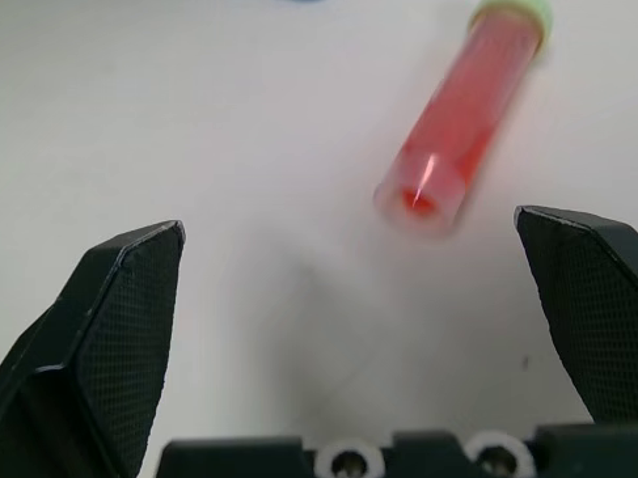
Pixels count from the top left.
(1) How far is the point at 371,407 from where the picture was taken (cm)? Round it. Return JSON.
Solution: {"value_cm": 15}
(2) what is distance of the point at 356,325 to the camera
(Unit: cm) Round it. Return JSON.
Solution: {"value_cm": 17}
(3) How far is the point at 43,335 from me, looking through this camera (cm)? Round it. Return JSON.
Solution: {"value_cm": 6}
